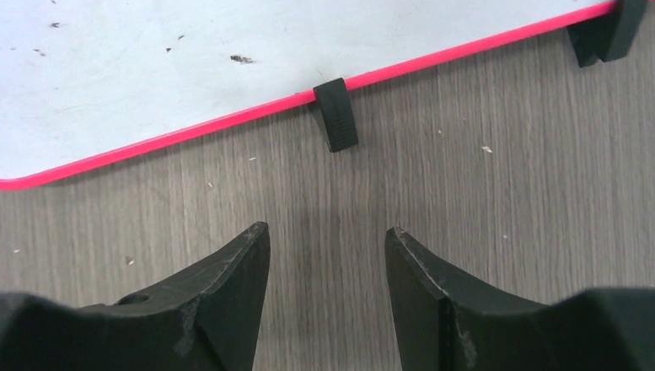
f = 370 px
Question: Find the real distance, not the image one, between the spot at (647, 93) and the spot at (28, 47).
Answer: I'd say 29.4 centimeters.

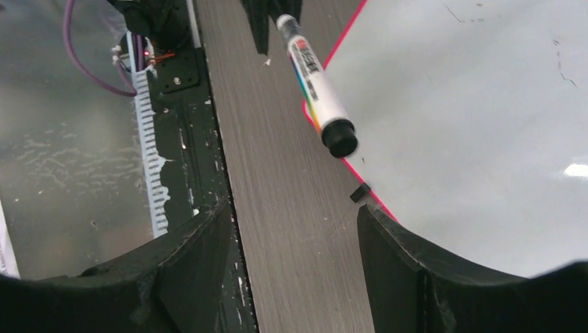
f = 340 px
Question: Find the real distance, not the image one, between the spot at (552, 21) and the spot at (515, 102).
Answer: I'd say 7.1 centimeters.

